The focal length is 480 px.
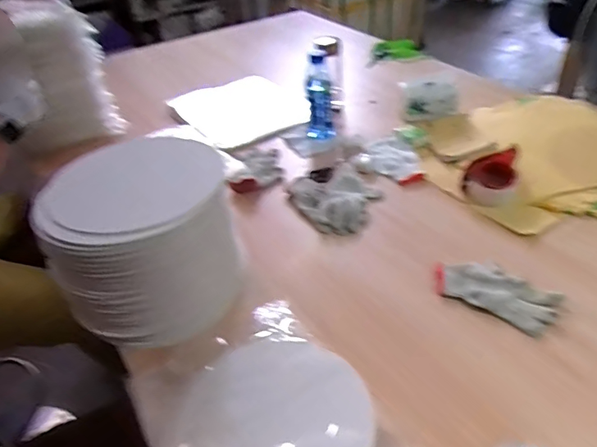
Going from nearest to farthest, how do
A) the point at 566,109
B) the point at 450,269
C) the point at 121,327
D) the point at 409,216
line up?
the point at 121,327, the point at 450,269, the point at 409,216, the point at 566,109

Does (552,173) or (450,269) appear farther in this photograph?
(552,173)

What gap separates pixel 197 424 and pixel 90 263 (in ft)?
0.80

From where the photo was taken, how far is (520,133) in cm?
106.8

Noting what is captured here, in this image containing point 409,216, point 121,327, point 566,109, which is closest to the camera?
point 121,327

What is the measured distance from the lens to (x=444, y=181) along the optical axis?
0.99 metres

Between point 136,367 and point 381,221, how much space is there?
48.5 cm

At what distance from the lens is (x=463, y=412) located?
611 millimetres

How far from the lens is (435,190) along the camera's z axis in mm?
967

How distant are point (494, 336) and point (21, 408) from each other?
4.951 ft

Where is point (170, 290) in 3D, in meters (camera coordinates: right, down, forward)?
(-0.179, 0.094, 0.686)

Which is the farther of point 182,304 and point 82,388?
point 82,388

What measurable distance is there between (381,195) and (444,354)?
1.245 ft

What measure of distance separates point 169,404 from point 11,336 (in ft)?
1.76

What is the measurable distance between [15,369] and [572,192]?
5.097 feet

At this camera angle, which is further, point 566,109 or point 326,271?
point 566,109

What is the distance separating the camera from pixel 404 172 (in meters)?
1.03

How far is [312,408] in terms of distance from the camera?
598 mm

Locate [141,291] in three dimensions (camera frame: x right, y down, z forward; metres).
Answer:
(-0.214, 0.094, 0.668)

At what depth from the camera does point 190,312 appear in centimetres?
73.6

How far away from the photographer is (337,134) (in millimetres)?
1190

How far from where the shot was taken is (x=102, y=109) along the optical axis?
4.066 ft

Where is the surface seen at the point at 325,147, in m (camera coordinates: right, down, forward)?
(0.066, -0.185, 1.158)
